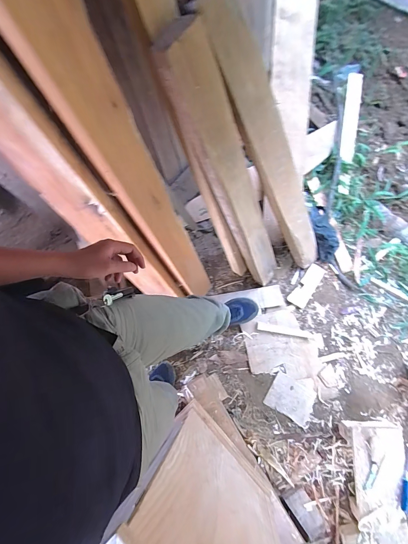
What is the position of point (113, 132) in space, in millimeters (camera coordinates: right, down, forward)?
(-198, -307, 641)

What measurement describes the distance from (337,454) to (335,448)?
27mm

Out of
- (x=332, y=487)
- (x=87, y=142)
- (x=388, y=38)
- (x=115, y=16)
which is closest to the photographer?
(x=87, y=142)

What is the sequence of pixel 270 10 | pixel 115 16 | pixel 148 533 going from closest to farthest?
pixel 148 533 → pixel 115 16 → pixel 270 10

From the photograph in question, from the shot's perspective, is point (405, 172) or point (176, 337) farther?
point (405, 172)

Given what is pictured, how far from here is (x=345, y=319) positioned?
1313 millimetres

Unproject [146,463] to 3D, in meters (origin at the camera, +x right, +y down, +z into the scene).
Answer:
(-0.096, 0.327, 0.486)

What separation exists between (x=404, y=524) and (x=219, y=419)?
2.790ft

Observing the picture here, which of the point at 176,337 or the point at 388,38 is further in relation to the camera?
the point at 388,38

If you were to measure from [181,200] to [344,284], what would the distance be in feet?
2.948

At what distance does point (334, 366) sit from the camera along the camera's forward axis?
1.275m

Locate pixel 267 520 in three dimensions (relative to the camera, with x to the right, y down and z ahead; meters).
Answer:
(0.205, 0.793, 0.887)

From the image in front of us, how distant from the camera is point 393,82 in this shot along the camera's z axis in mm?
1311

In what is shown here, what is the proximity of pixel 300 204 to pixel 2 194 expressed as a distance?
5.329ft

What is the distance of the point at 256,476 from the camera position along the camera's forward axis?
3.628 feet

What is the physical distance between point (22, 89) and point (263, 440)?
1.405 m

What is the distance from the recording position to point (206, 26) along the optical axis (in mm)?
626

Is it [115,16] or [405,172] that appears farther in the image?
[405,172]

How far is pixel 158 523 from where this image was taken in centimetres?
50.7

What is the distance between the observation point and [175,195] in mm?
1411

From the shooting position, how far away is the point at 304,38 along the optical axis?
123.1cm

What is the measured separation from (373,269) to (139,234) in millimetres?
1108

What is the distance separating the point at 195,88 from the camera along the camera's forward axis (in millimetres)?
659
